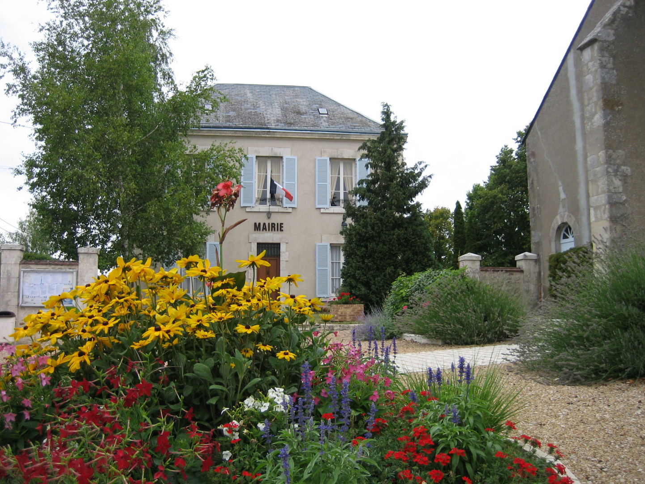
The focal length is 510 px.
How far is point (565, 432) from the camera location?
312 cm

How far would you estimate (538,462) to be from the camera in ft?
7.63

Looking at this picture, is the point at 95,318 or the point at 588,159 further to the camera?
the point at 588,159

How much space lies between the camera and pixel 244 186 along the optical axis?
15.9m

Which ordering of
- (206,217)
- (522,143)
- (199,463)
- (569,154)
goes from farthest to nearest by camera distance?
(522,143)
(206,217)
(569,154)
(199,463)

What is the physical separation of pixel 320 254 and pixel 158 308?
42.6 feet

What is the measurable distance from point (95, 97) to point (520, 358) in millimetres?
11353

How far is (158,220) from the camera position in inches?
483

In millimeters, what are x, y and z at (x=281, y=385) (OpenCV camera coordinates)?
(-201, 696, 2479)

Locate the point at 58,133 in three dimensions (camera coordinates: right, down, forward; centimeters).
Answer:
(-612, -252, 1183)

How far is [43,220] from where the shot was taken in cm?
1272

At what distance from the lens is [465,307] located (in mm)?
7301

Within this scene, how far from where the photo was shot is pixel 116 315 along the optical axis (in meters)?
2.41

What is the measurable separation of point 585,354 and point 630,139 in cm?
749

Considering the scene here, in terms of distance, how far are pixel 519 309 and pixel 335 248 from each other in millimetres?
8899

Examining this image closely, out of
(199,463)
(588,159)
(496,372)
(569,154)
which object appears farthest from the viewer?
(569,154)

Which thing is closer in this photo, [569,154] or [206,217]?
[569,154]

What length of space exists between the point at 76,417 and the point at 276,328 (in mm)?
950

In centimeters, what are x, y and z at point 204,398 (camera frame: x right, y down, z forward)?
(-55, 73, 238)

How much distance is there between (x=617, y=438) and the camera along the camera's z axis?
3000 millimetres

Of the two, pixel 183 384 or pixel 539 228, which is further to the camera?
pixel 539 228

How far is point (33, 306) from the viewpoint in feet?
32.2

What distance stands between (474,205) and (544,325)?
2559 cm
